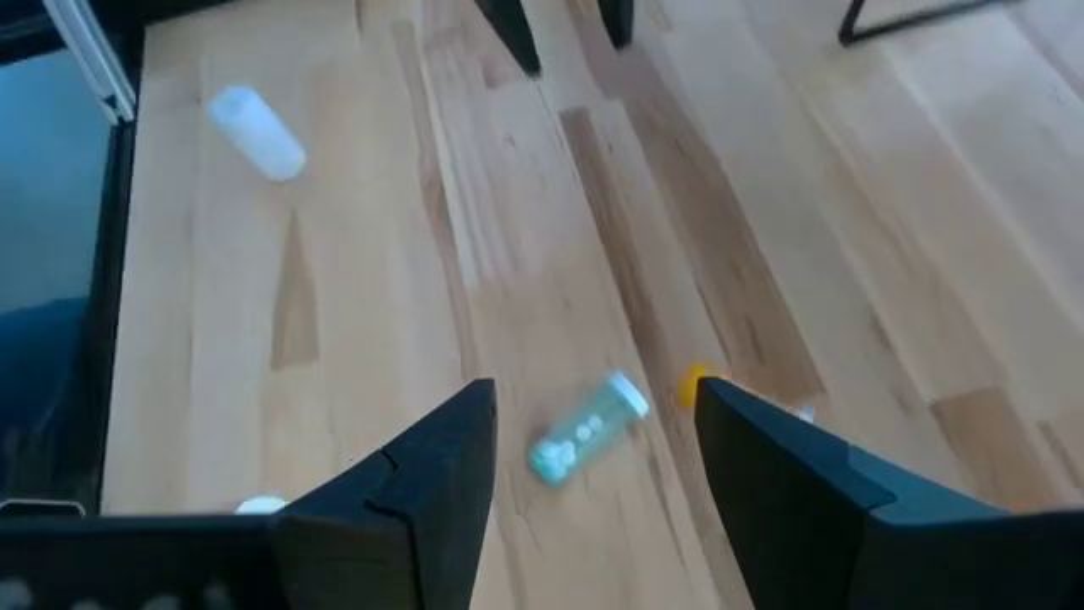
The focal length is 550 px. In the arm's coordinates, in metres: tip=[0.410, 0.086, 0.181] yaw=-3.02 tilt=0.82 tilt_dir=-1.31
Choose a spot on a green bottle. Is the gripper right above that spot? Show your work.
Green bottle: at (586, 429)
Spot straight below the gripper: (628, 500)
Gap right in the image ≈ -0.019 m
Gap up in the image ≈ 0.034 m
Image right, in the arm's axes = (cos(yaw), sin(yaw)) = (cos(-3.02), sin(-3.02)) = (-0.993, -0.121)
Image up, in the arm's axes = (-sin(yaw), cos(yaw)) = (0.121, -0.993)
Move = gap right × image right + gap up × image up = -0.019 × (-0.993, -0.121) + 0.034 × (0.121, -0.993) = (0.023, -0.031) m
Target = tip + move = (0.410, 0.086) + (0.023, -0.031) = (0.433, 0.055) m
Distance to move = √(0.023² + (-0.031)²) = 0.039 m
Lined up (within 0.02 m)? 0.039 ≥ 0.02, so no
